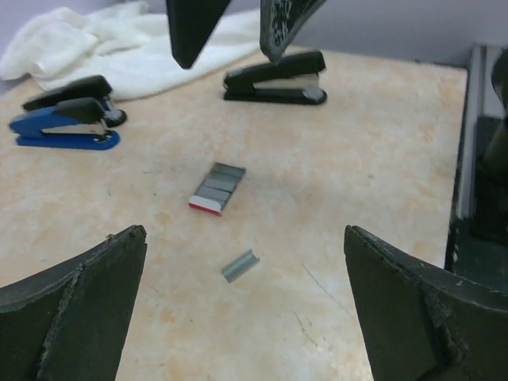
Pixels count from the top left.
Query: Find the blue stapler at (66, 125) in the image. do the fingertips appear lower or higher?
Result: The fingertips are lower in the image.
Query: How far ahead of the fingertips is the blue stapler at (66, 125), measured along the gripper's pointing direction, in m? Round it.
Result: About 0.27 metres along the axis.
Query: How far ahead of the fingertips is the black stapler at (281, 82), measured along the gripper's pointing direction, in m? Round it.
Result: About 0.35 metres along the axis.
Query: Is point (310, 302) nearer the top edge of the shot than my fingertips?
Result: No.
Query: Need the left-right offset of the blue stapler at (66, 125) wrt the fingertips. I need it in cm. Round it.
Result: Roughly 23 centimetres left for the blue stapler at (66, 125).
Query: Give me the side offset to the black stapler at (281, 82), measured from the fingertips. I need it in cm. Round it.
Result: Around 5 centimetres right.
